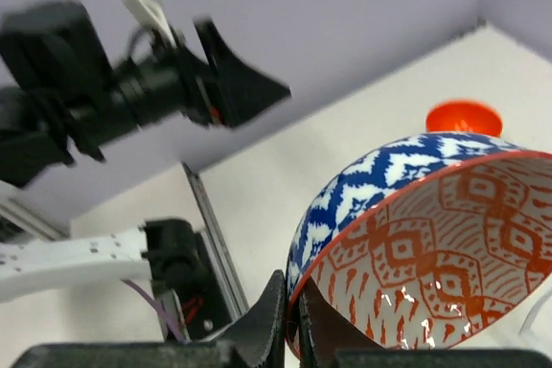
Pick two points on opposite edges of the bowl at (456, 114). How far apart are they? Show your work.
True size ≈ 11.2 cm
Edges: (428, 113), (502, 120)
Size in the image = √((502 - 428)² + (120 - 113)²) = 74 px
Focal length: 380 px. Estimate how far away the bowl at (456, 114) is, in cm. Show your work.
Distance = focal length · true size / size in the image = 380 · 11.2 / 74 = 57.5 cm
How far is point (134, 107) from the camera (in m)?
0.339
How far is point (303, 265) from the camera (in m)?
0.116
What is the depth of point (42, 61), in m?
0.284
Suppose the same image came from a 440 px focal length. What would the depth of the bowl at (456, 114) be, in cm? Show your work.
Distance = focal length · true size / size in the image = 440 · 11.2 / 74 = 66.6 cm
